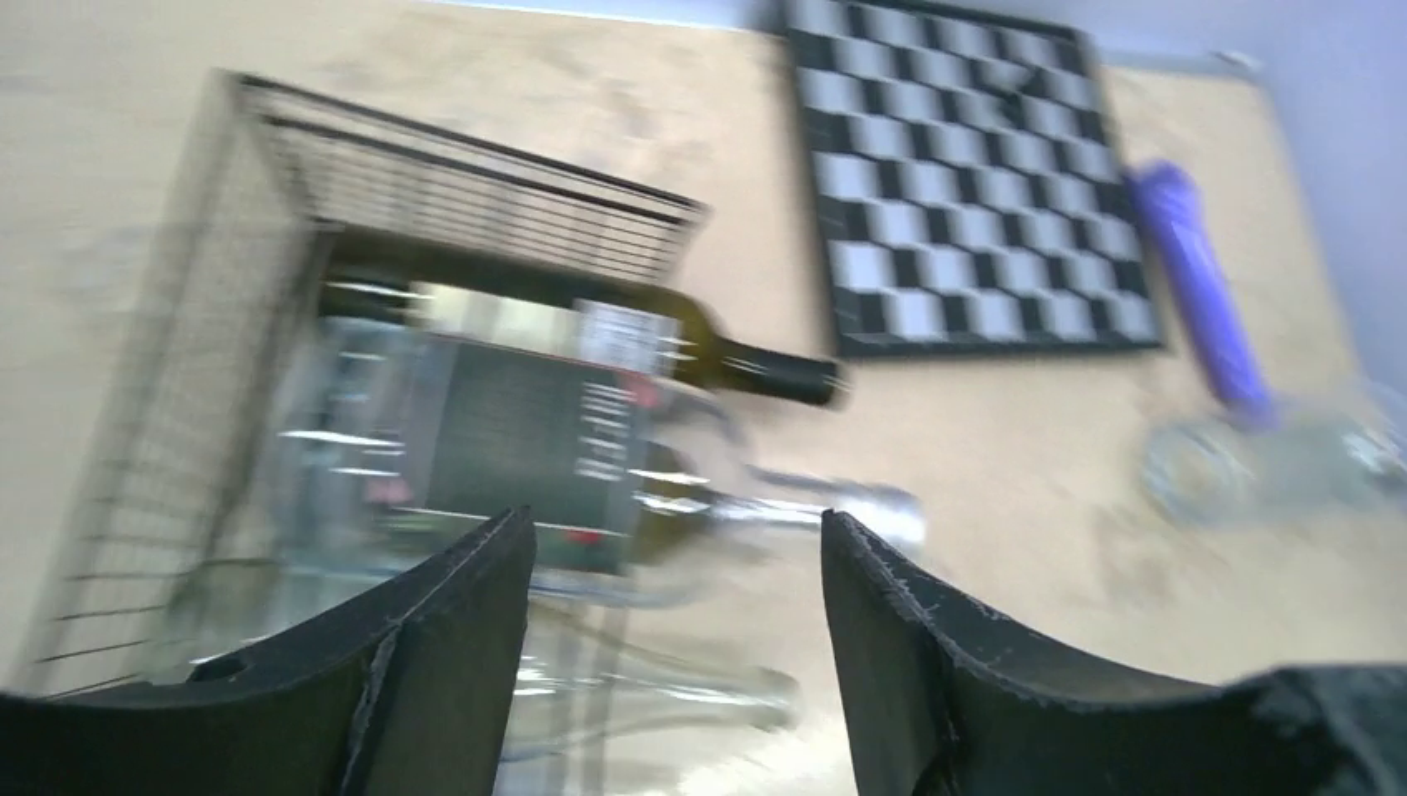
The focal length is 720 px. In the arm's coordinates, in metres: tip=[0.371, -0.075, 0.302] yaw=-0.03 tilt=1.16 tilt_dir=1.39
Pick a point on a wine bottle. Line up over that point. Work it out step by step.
Wine bottle: at (447, 430)
Where the gripper would land: (584, 561)
Gap right in the image ≈ -0.051 m
Gap up in the image ≈ 0.038 m
Image right, in the arm's axes = (cos(yaw), sin(yaw)) = (cos(-0.03), sin(-0.03)) = (1.000, -0.030)
Image up, in the arm's axes = (-sin(yaw), cos(yaw)) = (0.030, 1.000)
Move = gap right * image right + gap up * image up = -0.051 * (1.000, -0.030) + 0.038 * (0.030, 1.000) = (-0.050, 0.040) m
New position = tip + move = (0.371, -0.075) + (-0.050, 0.040) = (0.321, -0.035) m
Length of the move = sqrt((-0.050)^2 + 0.040^2) = 0.064 m
Lined up already (within 0.02 m)? 0.064 >= 0.02, so no
